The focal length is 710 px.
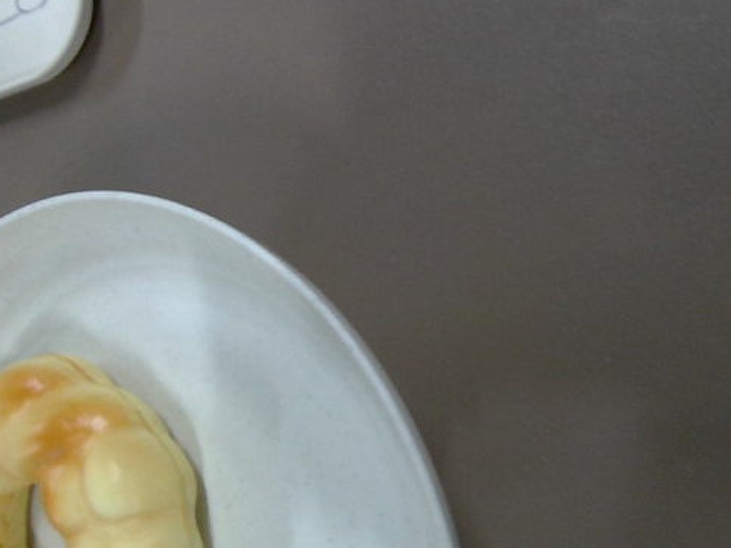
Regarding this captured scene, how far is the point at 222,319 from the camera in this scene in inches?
7.75

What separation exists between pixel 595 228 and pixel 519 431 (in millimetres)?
71

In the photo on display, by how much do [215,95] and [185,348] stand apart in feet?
0.382

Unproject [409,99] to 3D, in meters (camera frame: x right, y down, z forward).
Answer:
(0.015, -0.061, 0.245)

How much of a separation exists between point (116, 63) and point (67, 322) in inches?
5.08

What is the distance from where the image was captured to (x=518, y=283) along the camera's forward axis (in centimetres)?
23.3

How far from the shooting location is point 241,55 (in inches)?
10.65

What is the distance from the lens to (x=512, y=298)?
0.234 metres

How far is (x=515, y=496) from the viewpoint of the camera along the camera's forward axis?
0.232 meters

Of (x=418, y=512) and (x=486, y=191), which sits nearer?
(x=418, y=512)

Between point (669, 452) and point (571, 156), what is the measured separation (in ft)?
0.320

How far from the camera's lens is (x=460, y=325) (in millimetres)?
241

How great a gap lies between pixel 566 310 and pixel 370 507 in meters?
0.091

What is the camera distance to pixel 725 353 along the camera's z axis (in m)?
0.209

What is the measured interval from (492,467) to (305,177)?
0.400ft

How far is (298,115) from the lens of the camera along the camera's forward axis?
262 mm

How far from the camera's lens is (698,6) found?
20.5 centimetres

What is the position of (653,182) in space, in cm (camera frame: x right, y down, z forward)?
(9.0, -2.9, 21.5)

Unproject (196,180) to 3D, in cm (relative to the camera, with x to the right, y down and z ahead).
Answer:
(-6.7, -3.7, 28.1)

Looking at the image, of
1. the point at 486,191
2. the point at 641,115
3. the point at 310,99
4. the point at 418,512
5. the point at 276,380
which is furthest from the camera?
the point at 310,99

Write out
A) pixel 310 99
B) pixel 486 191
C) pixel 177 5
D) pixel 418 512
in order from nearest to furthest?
1. pixel 418 512
2. pixel 486 191
3. pixel 310 99
4. pixel 177 5

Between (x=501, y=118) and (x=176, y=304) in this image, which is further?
(x=501, y=118)

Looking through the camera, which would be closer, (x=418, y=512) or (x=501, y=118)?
(x=418, y=512)
